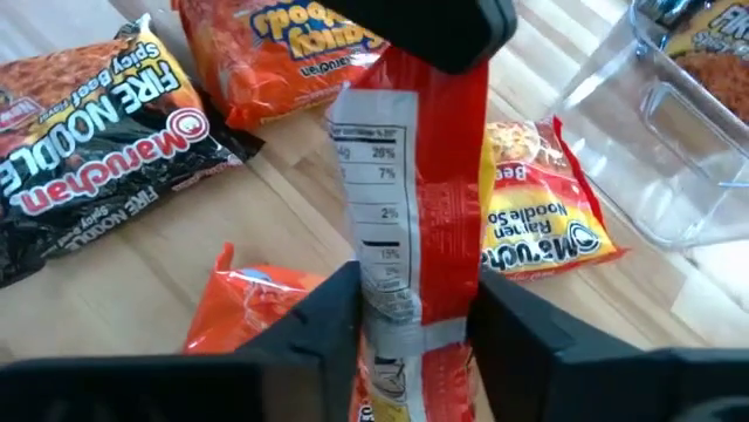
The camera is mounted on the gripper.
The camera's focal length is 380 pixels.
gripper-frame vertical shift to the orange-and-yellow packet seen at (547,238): Down: 4.2 centimetres
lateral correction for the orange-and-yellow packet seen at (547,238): Right
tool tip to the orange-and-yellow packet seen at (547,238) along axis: 11.7 centimetres
